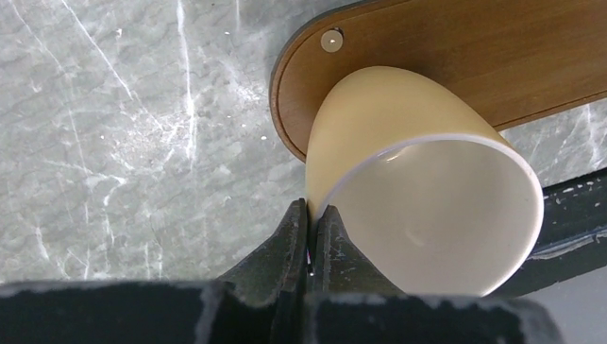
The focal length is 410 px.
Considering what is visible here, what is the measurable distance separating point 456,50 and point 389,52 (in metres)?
0.040

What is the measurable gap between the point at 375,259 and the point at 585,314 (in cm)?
39.2

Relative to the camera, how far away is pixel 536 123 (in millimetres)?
289

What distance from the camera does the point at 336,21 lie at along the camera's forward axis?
207 millimetres

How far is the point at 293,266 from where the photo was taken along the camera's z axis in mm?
89

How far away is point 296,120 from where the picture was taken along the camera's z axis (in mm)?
233

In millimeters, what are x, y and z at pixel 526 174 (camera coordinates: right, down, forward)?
(74, 1, 129)

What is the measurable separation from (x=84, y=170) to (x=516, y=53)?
0.271 meters

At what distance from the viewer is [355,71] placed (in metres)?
0.222

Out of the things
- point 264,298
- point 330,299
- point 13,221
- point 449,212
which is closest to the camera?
point 330,299

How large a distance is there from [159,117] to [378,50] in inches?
5.30

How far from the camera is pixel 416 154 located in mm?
196

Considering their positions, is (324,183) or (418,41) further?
(418,41)

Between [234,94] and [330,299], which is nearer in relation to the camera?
[330,299]

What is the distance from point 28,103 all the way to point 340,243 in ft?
0.711

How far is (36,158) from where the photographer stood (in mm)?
253

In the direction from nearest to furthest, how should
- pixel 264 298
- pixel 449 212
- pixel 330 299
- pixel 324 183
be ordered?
pixel 330 299 < pixel 264 298 < pixel 324 183 < pixel 449 212

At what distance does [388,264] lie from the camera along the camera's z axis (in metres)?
0.173

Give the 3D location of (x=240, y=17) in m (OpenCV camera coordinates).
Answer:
(-0.034, -0.085, 0.226)

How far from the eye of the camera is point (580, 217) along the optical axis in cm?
34.7

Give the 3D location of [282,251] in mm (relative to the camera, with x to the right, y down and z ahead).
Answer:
(-5, 19, 97)

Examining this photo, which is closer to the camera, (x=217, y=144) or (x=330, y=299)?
(x=330, y=299)

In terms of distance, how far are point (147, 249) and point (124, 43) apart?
0.476ft
